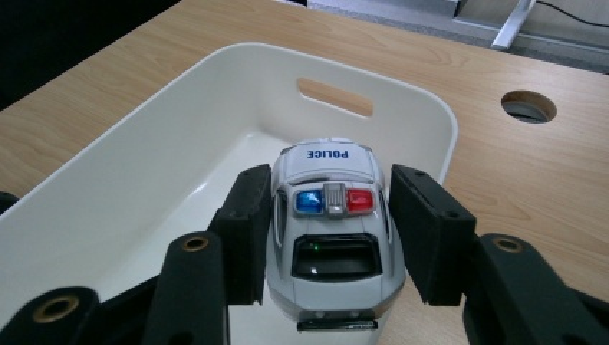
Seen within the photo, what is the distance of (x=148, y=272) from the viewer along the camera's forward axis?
0.805ft

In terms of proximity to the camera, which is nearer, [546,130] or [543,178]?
[543,178]

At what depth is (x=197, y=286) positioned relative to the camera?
55 mm

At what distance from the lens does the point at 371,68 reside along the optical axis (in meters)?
0.38

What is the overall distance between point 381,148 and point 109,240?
0.735 ft

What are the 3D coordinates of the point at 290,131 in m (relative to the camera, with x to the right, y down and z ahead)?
(-0.013, -0.040, 0.309)

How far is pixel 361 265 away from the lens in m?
0.08

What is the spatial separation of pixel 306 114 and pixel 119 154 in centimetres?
15.2

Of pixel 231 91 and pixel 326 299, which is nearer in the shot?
pixel 326 299

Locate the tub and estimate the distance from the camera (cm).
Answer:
(178,108), 24.8 cm

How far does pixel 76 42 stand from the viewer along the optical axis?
1033 millimetres

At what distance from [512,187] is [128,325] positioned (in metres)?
0.29

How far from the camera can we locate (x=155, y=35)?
0.48 meters

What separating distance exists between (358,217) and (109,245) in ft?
0.74

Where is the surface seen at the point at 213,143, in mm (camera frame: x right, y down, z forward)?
(-85, -27, 291)

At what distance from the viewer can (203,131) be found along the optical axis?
0.904ft

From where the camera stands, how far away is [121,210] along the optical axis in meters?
0.24

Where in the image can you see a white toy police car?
(326, 163)

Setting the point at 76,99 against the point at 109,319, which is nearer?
the point at 109,319
